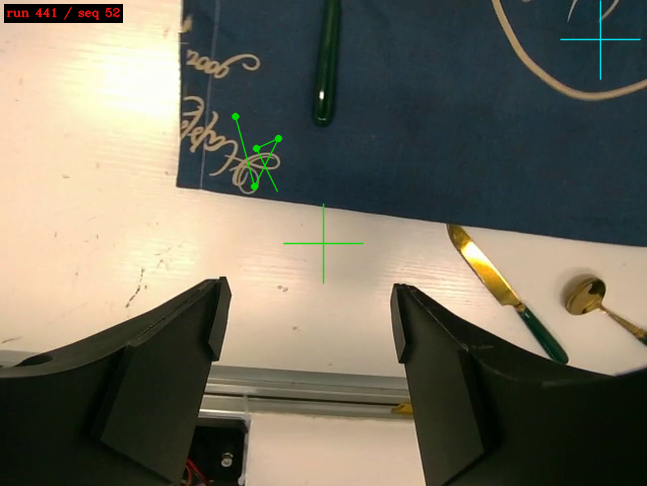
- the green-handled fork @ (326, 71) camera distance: 11 in
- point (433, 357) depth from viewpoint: 4 in
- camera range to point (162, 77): 11 in
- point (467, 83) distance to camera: 12 in
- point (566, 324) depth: 15 in
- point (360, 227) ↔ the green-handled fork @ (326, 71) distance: 5 in
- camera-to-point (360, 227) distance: 13 in
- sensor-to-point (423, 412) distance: 4 in
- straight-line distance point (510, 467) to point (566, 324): 15 in
